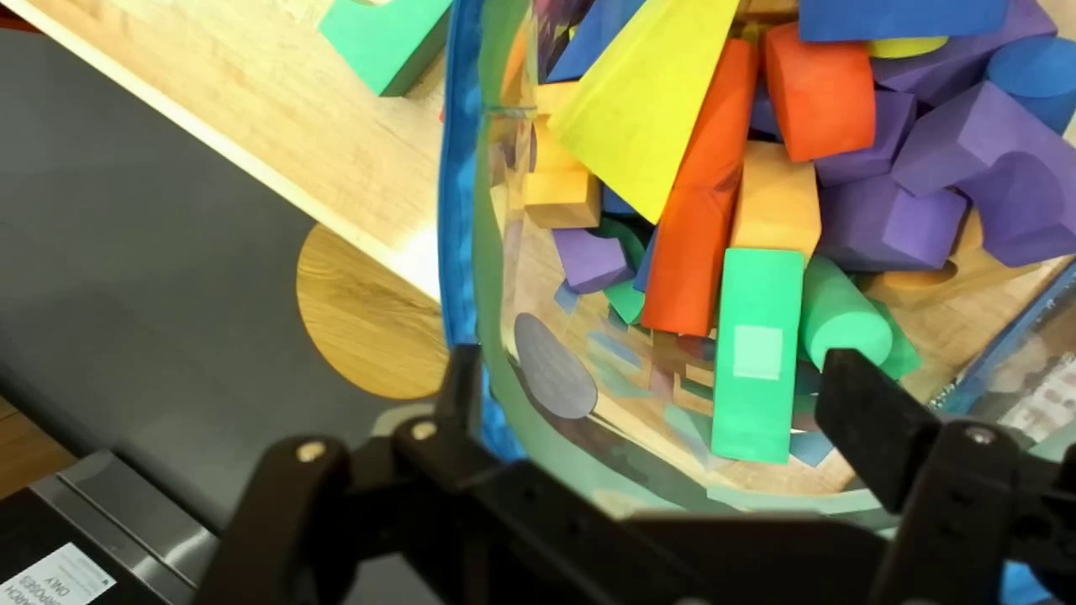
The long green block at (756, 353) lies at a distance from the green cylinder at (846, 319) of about 43 mm.
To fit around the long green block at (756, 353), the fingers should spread 37 mm.
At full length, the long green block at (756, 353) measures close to 104 mm.
